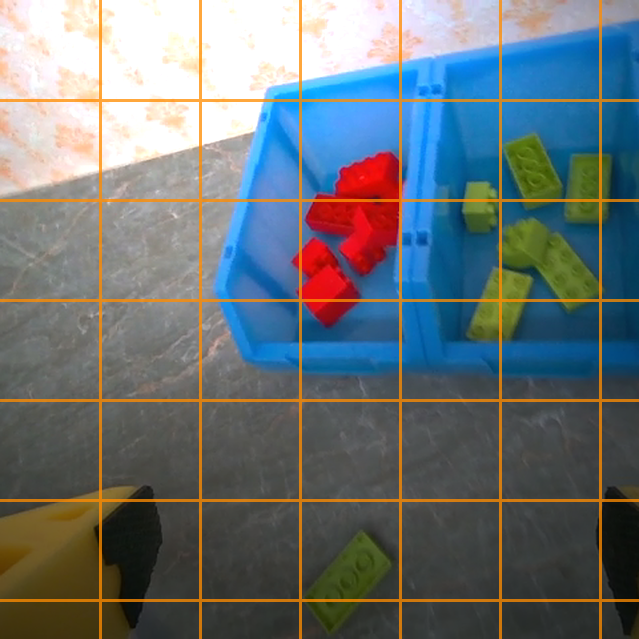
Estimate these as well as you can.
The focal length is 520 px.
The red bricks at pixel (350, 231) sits 0.40 metres from the gripper's fingertips.
